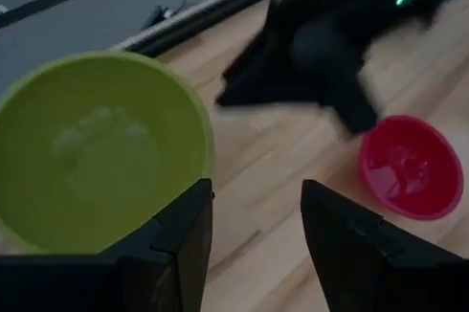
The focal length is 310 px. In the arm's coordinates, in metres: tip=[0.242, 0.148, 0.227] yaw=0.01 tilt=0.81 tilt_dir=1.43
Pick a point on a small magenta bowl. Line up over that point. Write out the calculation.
Small magenta bowl: at (410, 167)
Going straight down, the gripper lands at: (209, 258)
Gap right in the image ≈ 0.235 m
Gap up in the image ≈ 0.105 m
Image right, in the arm's axes = (cos(yaw), sin(yaw)) = (cos(0.01), sin(0.01)) = (1.000, 0.010)
Image up, in the arm's axes = (-sin(yaw), cos(yaw)) = (-0.010, 1.000)
Move = gap right * image right + gap up * image up = 0.235 * (1.000, 0.010) + 0.105 * (-0.010, 1.000) = (0.234, 0.107) m
New position = tip + move = (0.242, 0.148) + (0.234, 0.107) = (0.476, 0.255) m
Length of the move = sqrt(0.234^2 + 0.107^2) = 0.257 m
Lined up to begin with (within 0.02 m)? 0.257 >= 0.02, so no
